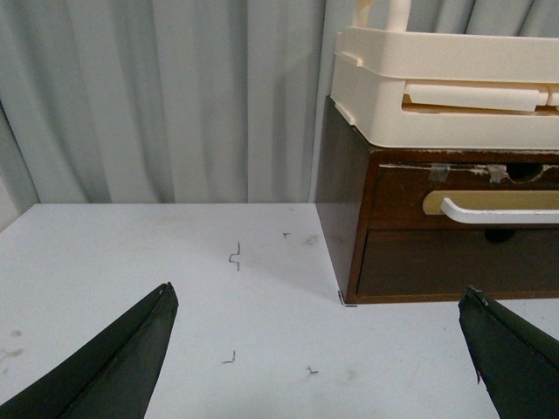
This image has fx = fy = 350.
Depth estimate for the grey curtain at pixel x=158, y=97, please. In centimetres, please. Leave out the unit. 58
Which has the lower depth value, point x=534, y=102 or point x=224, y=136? point x=534, y=102
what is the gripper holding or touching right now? nothing
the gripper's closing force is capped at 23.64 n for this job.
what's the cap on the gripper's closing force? the closing force is capped at 23.64 n.
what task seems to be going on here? unclear, maybe approaching the drawers
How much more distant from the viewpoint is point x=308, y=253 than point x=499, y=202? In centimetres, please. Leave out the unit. 18
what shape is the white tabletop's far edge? it's a straight edge.
